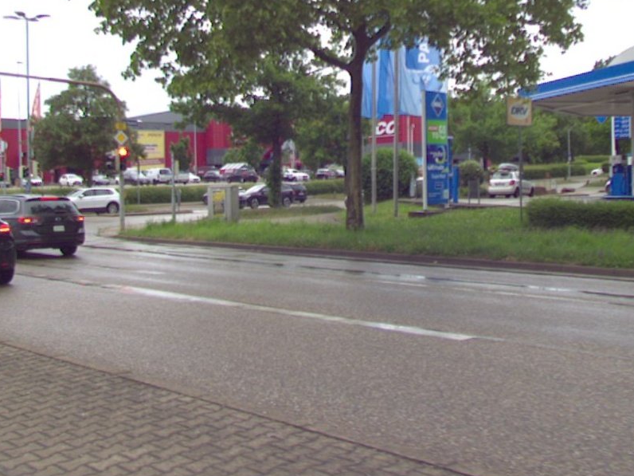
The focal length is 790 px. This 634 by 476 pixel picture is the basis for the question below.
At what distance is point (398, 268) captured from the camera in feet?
52.2

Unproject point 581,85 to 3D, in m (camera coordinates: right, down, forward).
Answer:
(10.75, -6.01, 31.88)

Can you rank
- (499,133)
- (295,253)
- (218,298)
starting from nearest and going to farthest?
(218,298) → (295,253) → (499,133)

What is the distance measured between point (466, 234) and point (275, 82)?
54.7ft

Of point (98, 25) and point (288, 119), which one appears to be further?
point (288, 119)

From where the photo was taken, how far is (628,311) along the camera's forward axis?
32.7ft

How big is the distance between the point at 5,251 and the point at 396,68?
17266 millimetres

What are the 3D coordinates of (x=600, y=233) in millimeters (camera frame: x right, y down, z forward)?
(6035, -113, 16898)

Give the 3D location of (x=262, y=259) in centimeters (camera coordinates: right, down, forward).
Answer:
(-124, 47, 1833)

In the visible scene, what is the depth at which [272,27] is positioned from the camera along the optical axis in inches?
552

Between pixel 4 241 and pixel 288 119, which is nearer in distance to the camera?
pixel 4 241

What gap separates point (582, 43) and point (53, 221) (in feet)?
43.3

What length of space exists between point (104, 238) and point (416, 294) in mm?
18035

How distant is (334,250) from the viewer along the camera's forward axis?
18884 mm

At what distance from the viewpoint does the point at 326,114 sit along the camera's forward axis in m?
37.3

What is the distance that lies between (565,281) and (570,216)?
7996 mm

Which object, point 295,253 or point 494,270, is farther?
point 295,253

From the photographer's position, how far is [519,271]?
49.4ft

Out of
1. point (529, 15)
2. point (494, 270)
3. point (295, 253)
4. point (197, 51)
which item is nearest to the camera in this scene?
point (494, 270)

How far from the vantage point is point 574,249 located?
15184 millimetres

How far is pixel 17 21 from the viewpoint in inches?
1584

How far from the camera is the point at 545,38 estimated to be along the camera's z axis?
21.1 meters

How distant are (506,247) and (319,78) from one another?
2675cm
